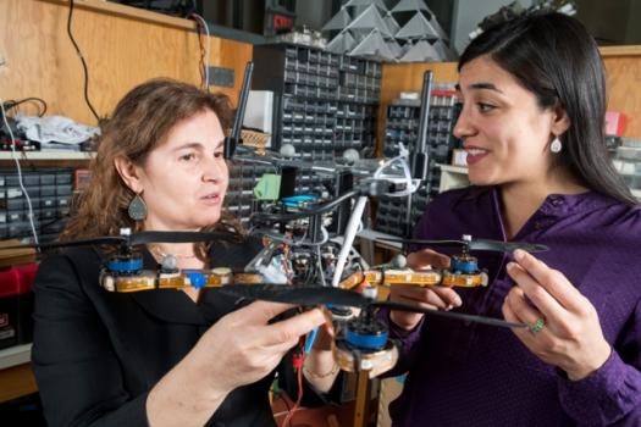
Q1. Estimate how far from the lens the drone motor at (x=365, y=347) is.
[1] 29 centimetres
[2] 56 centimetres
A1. [2] 56 centimetres

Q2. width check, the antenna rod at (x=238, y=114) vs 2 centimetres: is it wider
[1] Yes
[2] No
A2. [2] No

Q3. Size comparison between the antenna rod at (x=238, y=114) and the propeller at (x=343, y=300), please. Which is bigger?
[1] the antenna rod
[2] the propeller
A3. [2] the propeller

